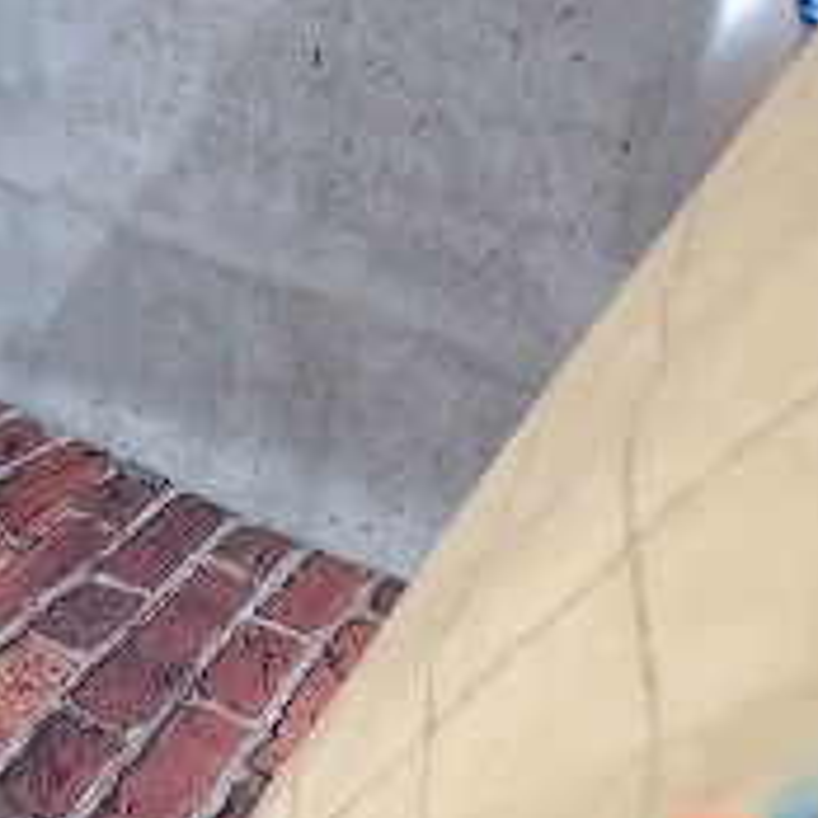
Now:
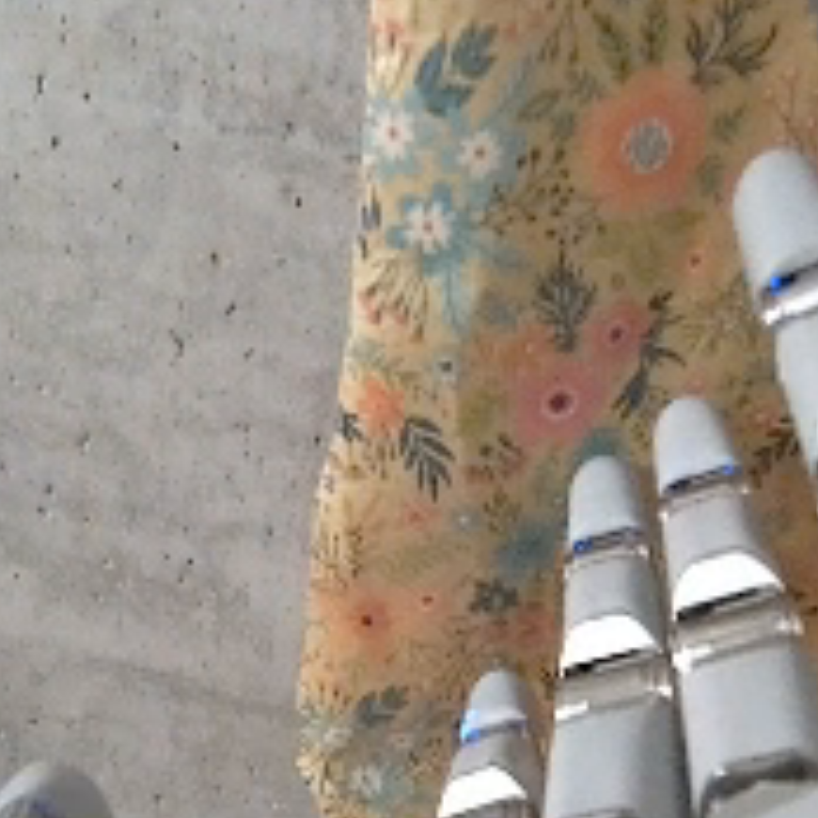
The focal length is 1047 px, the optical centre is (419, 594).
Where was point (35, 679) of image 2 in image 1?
[353, 338]
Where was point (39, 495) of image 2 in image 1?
[377, 175]
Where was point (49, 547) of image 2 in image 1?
[380, 222]
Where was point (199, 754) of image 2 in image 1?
[481, 423]
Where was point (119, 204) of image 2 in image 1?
out of view
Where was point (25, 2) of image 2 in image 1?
out of view
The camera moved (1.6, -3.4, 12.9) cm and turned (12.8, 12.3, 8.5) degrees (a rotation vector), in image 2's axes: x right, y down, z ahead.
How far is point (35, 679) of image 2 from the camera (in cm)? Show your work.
Match in image 1: (353, 338)
Lens distortion: small, but non-square pixels can throw off triangulation
Estimated depth ≈ 76.5 cm
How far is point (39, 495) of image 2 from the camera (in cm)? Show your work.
Match in image 1: (377, 175)
Lens distortion: small, but non-square pixels can throw off triangulation
Estimated depth ≈ 72.0 cm
